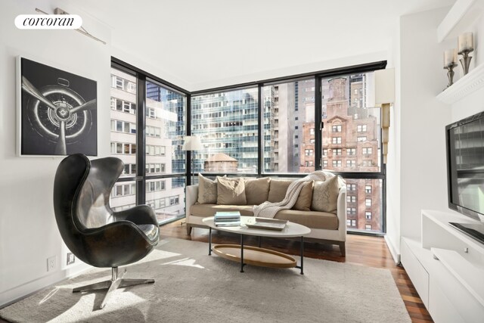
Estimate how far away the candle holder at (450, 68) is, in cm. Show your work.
Edge pixels: (450, 49), (450, 86)
Real size: about 33.2 cm
Size in the image = 86 - 49 = 37 px
Focal length: about 250 px
Distance = focal length * real size / size in the image = 250 * 33.2 / 37 = 224.3 cm
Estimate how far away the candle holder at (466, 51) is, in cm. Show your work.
Edge pixels: (465, 32), (465, 75)
Real size: about 34.9 cm
Size in the image = 75 - 32 = 43 px
Distance = focal length * real size / size in the image = 250 * 34.9 / 43 = 202.9 cm
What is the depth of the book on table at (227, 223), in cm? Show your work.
Edge pixels: (214, 224), (240, 223)
Real size: about 27.8 cm
Size in the image = sqrt((240 - 214)^2 + (224 - 223)^2) = 26 px
Distance = focal length * real size / size in the image = 250 * 27.8 / 26 = 267.3 cm
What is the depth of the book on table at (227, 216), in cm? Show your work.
Edge pixels: (214, 216), (240, 216)
Real size: about 28.8 cm
Size in the image = 240 - 214 = 26 px
Distance = focal length * real size / size in the image = 250 * 28.8 / 26 = 276.9 cm
